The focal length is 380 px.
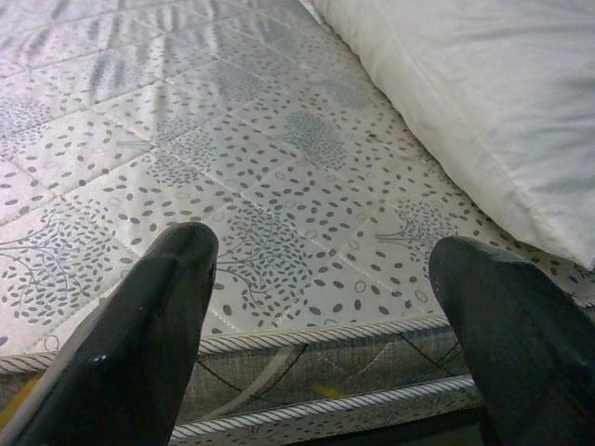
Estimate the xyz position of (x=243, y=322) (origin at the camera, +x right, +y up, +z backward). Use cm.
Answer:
(-4.1, -7.0, -26.2)

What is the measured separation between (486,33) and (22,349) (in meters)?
0.433

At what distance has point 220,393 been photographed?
0.257 metres

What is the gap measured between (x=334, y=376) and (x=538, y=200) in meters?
0.207

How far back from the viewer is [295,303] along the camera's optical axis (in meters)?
0.279

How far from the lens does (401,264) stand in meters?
0.321

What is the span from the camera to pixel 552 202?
291 mm

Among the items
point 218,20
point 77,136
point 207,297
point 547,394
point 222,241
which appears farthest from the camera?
point 218,20

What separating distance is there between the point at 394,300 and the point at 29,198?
1.006 ft

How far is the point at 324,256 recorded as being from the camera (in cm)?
31.2

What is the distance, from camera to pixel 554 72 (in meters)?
0.290

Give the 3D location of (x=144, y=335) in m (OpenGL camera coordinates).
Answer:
(-0.026, -0.019, -0.061)

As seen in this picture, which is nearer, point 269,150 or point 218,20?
point 269,150

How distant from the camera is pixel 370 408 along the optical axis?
1.024 feet

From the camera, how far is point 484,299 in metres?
0.078

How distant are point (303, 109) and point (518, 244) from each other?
0.934ft

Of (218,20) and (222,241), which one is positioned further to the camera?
(218,20)

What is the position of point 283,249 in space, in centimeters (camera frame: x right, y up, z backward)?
(-1.5, -2.2, -30.9)

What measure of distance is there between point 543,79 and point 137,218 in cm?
33.9

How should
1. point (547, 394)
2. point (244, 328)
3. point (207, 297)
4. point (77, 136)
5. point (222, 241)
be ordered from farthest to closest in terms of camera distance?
point (77, 136), point (222, 241), point (244, 328), point (207, 297), point (547, 394)

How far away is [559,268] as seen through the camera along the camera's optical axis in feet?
1.084

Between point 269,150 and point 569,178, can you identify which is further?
point 269,150

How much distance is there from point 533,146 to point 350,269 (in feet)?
0.543
